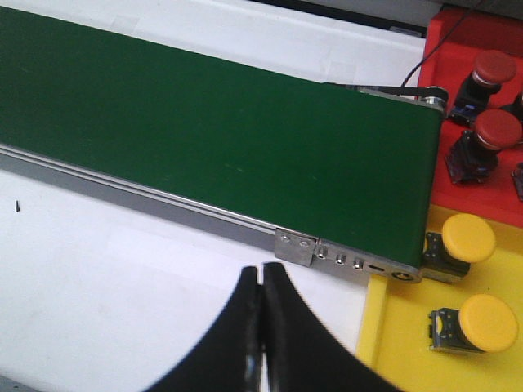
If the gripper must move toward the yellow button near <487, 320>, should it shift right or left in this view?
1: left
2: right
2
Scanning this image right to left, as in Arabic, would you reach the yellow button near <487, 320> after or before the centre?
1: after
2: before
2
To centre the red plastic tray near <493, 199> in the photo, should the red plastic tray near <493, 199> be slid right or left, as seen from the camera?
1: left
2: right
1
